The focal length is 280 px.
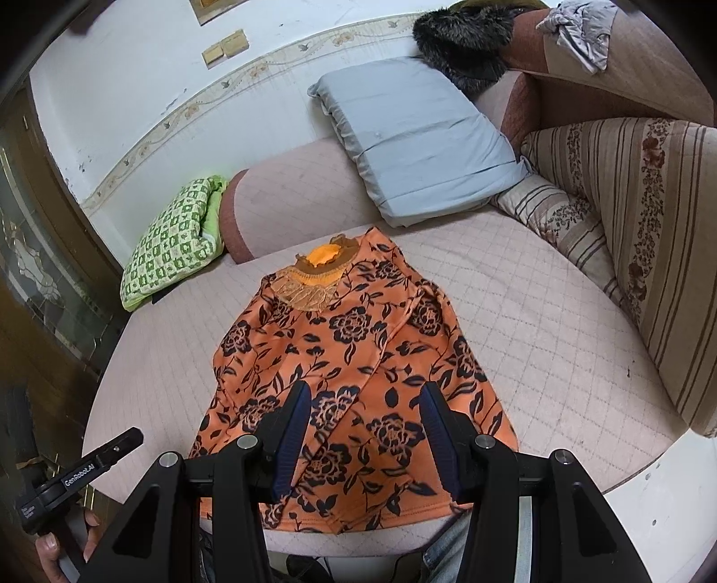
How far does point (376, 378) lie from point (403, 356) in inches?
1.85

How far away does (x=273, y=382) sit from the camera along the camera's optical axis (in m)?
0.377

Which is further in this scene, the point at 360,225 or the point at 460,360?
the point at 360,225

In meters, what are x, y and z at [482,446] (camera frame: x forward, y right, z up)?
(0.073, 0.038, -0.041)

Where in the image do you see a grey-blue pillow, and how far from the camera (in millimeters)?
(416, 134), 510 millimeters

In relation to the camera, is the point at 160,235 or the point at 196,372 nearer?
the point at 196,372

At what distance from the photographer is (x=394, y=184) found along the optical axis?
0.522 m

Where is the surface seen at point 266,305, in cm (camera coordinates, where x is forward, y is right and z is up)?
(50.6, -17.9, 2.0)

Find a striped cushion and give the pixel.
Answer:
(645, 250)

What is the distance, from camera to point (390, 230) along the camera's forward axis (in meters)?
0.627

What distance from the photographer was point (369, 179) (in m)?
0.540

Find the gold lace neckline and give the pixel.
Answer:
[313, 289]

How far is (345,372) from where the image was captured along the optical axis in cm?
36.4

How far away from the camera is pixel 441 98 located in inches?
20.19

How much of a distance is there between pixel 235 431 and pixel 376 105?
0.727 metres

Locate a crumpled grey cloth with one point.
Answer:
[582,27]

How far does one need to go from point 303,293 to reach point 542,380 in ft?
1.420

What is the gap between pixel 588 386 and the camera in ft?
0.841

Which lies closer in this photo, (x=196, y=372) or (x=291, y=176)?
(x=196, y=372)

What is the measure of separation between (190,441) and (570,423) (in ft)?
1.869

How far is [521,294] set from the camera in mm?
391
